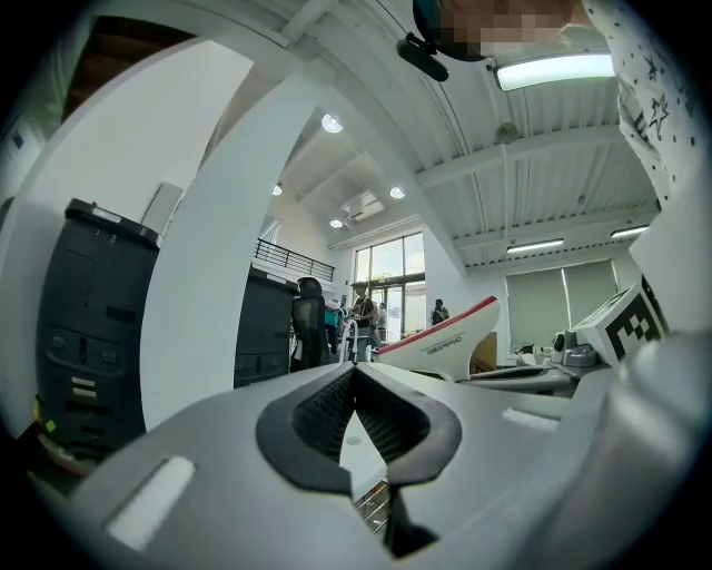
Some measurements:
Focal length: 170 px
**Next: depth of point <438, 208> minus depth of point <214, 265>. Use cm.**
Roughly 194.5 cm

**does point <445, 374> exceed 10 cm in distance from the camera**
Yep

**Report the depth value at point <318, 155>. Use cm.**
Roughly 416.8 cm

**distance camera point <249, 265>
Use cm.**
Roughly 36.6 cm

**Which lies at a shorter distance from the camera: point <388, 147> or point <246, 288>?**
Point <246, 288>

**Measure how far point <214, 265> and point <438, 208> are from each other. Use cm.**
Roughly 269.9 cm

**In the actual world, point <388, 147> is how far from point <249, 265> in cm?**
Roughly 155.8 cm

